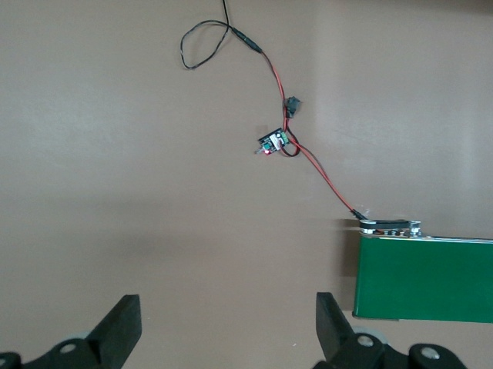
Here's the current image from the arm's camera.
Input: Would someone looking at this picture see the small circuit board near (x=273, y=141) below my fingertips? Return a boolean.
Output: False
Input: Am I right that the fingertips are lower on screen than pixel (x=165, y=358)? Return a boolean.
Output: False
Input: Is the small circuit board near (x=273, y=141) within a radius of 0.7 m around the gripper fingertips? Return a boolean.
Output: True
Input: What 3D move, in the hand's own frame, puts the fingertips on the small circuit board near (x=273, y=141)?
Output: Right: 0.055 m, up: 0.114 m and forward: 0.411 m
